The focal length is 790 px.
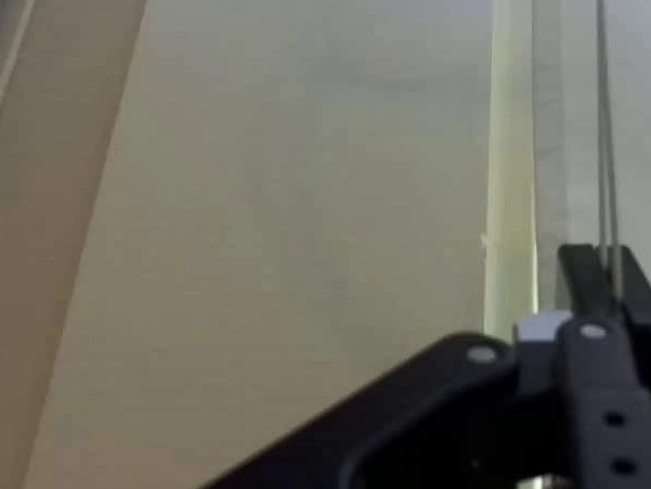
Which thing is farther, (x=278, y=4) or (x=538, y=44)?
(x=278, y=4)

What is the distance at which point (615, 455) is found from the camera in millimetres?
88

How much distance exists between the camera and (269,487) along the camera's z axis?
97 millimetres

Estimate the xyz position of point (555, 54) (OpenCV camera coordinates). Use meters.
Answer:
(0.071, -0.059, 0.239)

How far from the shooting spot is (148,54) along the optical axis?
310 mm

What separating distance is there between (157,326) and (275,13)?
12.0 centimetres

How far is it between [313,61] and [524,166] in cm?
8.7

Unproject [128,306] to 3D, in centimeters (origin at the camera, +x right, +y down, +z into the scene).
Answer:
(-6.1, 1.9, 26.6)

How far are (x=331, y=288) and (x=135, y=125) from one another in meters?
0.104

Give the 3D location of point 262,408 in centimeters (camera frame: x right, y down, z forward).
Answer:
(-1.7, 4.6, 23.5)

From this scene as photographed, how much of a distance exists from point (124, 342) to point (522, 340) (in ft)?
0.525

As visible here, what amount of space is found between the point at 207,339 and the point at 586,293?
13.9 cm

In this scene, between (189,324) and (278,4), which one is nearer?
(189,324)

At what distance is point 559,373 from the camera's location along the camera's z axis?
0.114 metres

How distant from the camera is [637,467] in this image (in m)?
0.086

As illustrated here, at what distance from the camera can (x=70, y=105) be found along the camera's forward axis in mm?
331

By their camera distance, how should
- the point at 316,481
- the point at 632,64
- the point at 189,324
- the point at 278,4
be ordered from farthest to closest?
the point at 278,4 → the point at 189,324 → the point at 632,64 → the point at 316,481

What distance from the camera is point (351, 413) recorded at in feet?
0.356

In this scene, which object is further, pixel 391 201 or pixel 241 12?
pixel 241 12

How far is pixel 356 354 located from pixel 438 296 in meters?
0.028

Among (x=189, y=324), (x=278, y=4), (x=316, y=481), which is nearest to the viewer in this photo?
(x=316, y=481)

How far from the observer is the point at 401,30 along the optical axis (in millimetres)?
271

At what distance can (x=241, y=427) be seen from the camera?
0.236m
